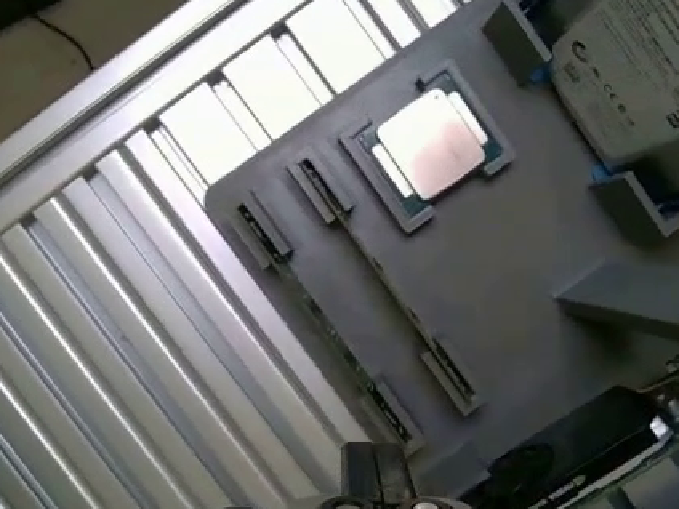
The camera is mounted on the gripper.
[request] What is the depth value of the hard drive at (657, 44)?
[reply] about 8.9 inches
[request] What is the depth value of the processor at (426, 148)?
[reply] about 11.8 inches
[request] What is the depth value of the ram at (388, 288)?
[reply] about 12.3 inches
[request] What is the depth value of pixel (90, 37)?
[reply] about 44.5 inches
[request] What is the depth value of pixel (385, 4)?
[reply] about 12.6 inches
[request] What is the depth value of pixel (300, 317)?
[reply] about 12.4 inches
